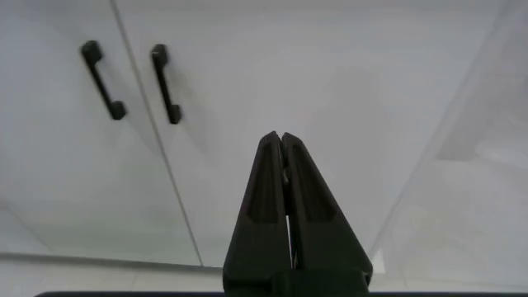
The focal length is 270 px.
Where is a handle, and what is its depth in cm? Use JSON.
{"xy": [158, 53], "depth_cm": 27.7}
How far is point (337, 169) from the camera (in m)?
0.392
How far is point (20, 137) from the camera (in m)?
0.395
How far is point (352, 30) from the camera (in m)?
0.256
